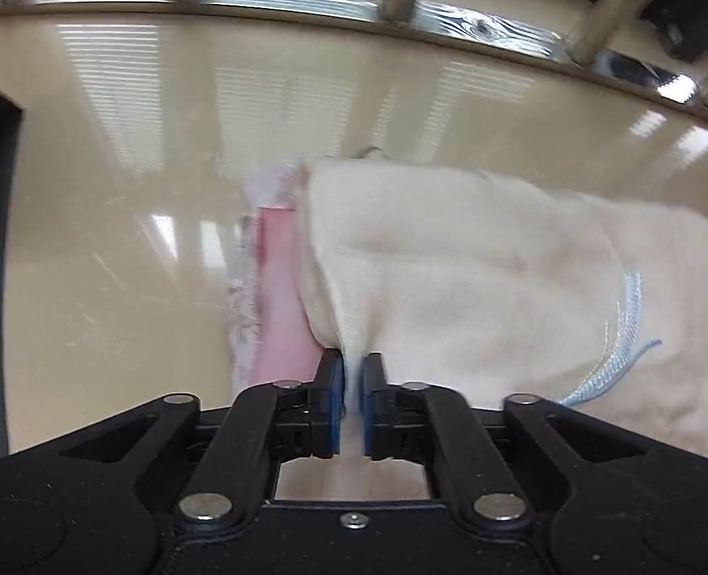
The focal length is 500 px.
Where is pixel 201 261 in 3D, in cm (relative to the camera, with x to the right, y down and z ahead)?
(-6.0, -0.9, 19.1)

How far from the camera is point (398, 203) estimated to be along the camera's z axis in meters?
0.166

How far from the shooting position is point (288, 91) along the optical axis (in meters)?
0.219

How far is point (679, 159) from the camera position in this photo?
272 mm

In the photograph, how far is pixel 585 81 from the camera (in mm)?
273

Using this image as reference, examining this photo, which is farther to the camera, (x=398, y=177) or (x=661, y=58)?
(x=661, y=58)

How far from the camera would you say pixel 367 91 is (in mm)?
232

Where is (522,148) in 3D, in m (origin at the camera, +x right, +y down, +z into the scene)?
(0.089, -0.072, 0.246)

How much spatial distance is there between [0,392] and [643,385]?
0.261m

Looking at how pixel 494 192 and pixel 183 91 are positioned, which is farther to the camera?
pixel 183 91

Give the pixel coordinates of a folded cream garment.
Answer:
(509, 282)

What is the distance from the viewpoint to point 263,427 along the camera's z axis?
0.277 feet

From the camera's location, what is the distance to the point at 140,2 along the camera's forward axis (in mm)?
216

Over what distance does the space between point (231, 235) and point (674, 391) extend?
199mm

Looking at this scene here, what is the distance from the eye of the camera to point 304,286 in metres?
0.156

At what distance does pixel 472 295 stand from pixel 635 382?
3.42 inches

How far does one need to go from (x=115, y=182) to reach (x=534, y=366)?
0.594 feet

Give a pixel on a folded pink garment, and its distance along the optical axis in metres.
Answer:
(277, 309), 0.158 metres

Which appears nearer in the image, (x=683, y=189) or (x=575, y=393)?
(x=575, y=393)
